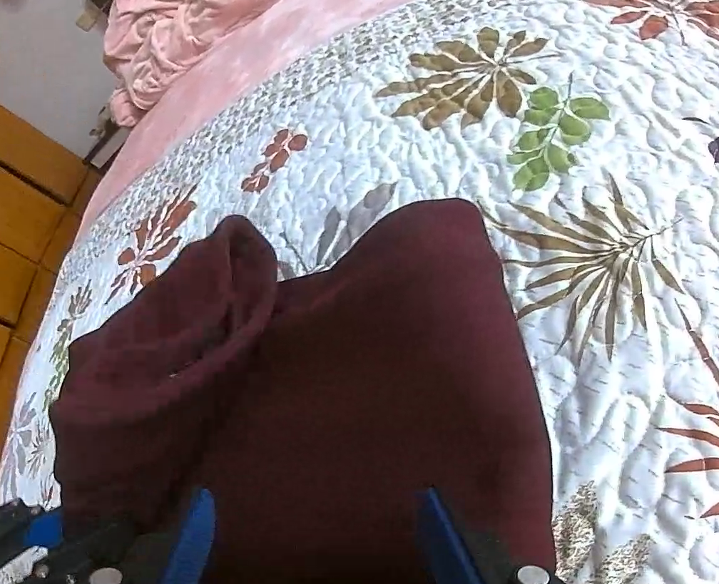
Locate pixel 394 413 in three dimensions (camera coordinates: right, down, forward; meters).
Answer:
(0.013, 0.043, 0.152)

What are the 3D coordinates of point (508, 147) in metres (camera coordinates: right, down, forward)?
(0.088, -0.088, 0.241)

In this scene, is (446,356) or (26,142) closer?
(446,356)

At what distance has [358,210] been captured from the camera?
28.0 cm

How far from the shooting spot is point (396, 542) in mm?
128

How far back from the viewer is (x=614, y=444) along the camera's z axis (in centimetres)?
13.3

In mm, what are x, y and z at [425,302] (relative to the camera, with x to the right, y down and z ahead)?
(24, 4, 158)

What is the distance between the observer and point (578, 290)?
173 millimetres

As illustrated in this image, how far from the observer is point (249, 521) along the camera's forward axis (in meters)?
0.157

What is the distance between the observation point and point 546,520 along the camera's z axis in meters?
0.115

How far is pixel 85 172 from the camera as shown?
6.747 ft

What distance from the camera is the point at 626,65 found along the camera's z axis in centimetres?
22.3

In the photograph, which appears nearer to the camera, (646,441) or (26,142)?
(646,441)

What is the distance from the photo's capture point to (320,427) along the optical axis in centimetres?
16.5

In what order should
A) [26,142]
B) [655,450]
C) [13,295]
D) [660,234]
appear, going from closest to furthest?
[655,450] → [660,234] → [13,295] → [26,142]

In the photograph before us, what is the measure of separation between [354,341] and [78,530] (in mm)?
172

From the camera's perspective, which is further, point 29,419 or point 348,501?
point 29,419

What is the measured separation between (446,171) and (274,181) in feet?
0.542

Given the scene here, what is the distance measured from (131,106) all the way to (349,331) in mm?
1352

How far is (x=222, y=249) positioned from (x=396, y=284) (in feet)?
0.377

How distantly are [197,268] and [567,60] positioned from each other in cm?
28.5

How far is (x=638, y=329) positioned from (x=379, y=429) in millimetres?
112

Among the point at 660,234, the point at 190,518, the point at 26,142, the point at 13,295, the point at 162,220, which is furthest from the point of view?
the point at 26,142
